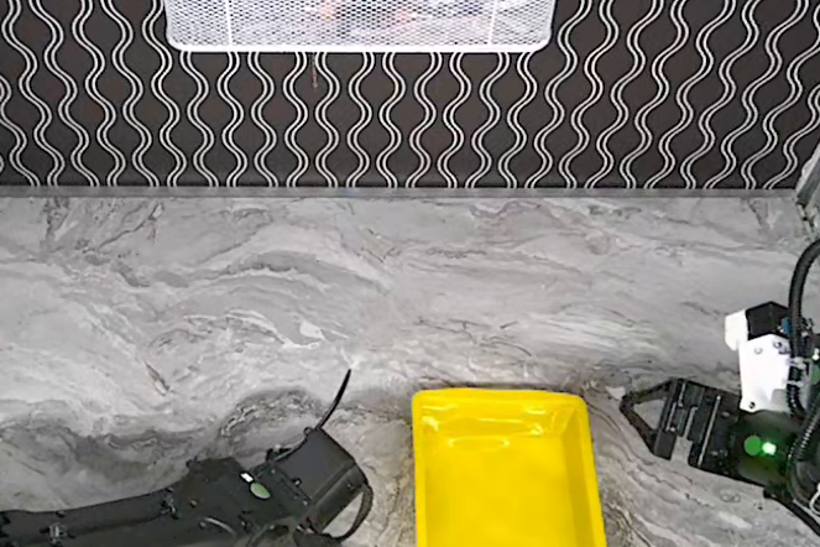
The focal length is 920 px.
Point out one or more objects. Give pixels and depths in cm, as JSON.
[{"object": "yellow plastic bin", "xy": [516, 538], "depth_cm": 90.5}]
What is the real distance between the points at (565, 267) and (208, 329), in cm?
45.0
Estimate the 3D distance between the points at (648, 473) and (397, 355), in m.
0.299
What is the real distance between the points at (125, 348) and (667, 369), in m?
0.626
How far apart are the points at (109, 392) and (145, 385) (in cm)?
4.2
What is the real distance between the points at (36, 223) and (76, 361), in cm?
23.4
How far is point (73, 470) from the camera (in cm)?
97.5
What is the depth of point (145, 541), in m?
0.548
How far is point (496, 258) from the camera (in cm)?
116.6
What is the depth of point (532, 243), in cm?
117.5
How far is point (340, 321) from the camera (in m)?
1.105
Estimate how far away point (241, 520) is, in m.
0.618
